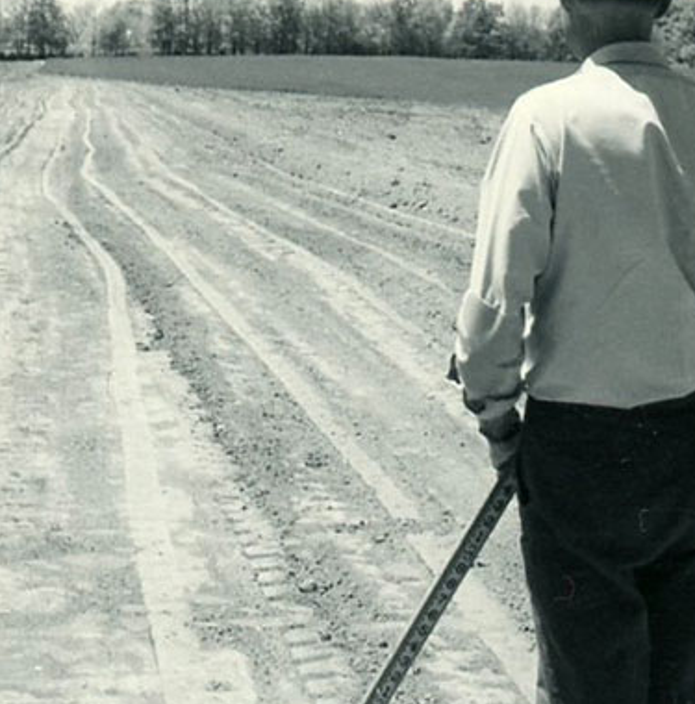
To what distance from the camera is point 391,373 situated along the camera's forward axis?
30.4 feet

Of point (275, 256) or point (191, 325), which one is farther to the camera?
point (275, 256)

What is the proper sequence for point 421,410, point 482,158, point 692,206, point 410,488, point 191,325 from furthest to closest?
point 482,158
point 191,325
point 421,410
point 410,488
point 692,206

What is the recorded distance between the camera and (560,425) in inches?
113

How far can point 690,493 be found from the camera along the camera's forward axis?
289cm

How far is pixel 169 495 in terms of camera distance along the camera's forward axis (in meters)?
6.75

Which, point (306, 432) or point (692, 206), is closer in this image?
point (692, 206)

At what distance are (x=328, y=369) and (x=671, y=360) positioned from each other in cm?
650

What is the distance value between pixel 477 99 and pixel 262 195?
36.3 metres

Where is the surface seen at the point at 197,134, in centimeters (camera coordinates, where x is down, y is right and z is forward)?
(-495, -341, 3153)

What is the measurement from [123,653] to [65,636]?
0.25 meters

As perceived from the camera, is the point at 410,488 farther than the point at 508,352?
Yes

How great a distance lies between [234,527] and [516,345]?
3.77m

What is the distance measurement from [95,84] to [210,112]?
26674 mm

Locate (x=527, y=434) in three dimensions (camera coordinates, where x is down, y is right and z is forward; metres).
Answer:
(0.17, 0.37, 2.94)

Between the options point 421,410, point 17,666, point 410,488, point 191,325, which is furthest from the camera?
point 191,325

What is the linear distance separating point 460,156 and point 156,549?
68.9 ft

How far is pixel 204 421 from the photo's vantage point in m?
7.95

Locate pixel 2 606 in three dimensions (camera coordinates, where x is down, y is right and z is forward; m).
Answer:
(0.98, -1.33, 5.42)

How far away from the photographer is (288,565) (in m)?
5.97

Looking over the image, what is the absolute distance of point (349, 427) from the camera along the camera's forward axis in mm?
8018

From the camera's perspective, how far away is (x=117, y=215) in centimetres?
1629

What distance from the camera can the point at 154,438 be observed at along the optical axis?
763cm
